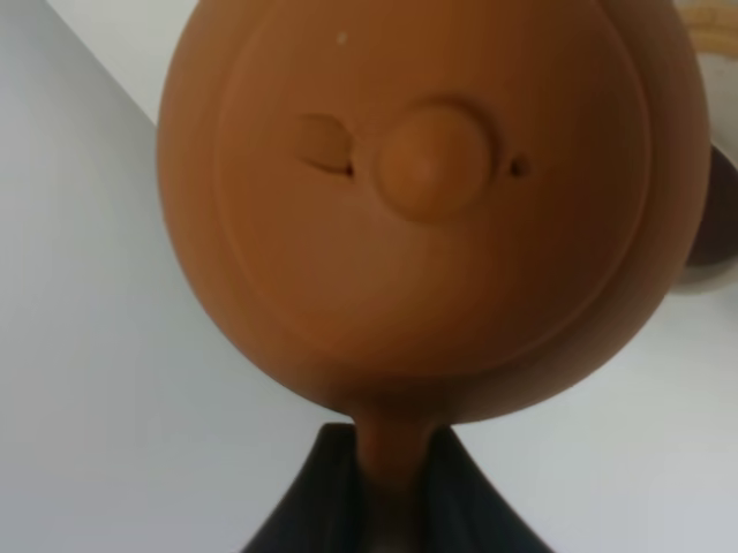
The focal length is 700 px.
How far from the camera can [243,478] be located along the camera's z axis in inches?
18.18

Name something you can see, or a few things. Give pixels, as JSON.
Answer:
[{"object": "teapot", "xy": [432, 161]}]

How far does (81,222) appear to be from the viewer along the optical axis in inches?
18.72

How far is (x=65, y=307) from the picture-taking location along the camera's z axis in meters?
0.46

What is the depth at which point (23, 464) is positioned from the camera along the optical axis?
0.44 meters

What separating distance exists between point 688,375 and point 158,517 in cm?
33.4

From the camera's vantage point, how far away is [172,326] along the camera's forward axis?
475 mm

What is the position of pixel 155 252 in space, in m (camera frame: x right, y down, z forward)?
(-0.145, -0.013, 0.484)

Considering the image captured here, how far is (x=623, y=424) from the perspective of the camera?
308mm

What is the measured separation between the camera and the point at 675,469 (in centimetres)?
29.8

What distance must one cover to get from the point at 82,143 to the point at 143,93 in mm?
55

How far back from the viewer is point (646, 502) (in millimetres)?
325

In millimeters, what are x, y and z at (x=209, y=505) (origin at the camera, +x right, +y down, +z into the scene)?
(-101, 150, 455)

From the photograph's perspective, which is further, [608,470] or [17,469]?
[17,469]

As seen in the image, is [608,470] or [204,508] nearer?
[608,470]

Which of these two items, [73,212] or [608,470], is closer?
[608,470]

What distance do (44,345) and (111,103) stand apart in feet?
0.58

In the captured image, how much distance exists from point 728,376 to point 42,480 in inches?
15.34
